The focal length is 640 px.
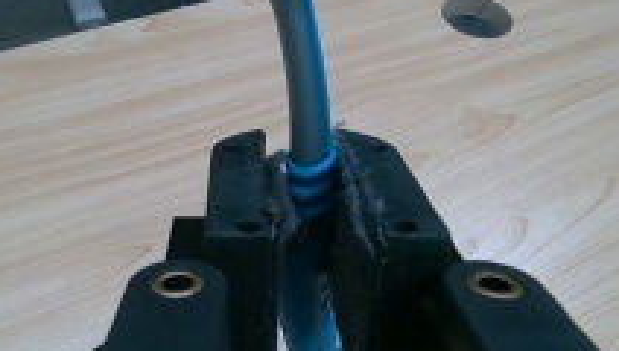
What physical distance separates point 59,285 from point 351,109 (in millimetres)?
194

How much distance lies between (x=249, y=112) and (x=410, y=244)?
0.30 meters

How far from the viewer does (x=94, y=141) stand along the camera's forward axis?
13.52 inches

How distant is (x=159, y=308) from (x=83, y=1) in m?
1.45

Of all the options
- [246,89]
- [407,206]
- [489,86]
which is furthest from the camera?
[489,86]

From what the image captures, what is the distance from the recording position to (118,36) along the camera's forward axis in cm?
40.0

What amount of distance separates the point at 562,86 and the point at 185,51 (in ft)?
0.79

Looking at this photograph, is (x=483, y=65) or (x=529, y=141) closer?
(x=529, y=141)

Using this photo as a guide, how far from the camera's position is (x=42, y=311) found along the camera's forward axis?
10.97 inches

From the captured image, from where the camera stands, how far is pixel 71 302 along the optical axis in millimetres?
283

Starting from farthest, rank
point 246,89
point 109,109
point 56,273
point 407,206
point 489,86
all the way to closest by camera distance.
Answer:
point 489,86 > point 246,89 > point 109,109 > point 56,273 > point 407,206

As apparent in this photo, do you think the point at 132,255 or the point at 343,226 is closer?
the point at 343,226

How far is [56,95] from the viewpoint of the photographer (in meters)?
0.36

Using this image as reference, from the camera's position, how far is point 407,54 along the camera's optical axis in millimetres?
423

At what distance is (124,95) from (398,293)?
0.32 metres

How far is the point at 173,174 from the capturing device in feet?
1.11

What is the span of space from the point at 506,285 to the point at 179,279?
0.125ft

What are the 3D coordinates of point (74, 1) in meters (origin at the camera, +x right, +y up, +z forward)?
(-0.532, 0.393, 1.368)

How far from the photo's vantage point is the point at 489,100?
1.323ft

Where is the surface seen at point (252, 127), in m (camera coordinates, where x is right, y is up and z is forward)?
(-0.034, 0.028, 0.365)

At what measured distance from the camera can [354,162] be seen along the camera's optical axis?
0.333 feet

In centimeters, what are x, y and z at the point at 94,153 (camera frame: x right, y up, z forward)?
(-11.9, 1.2, 33.9)

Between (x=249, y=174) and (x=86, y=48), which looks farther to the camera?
(x=86, y=48)
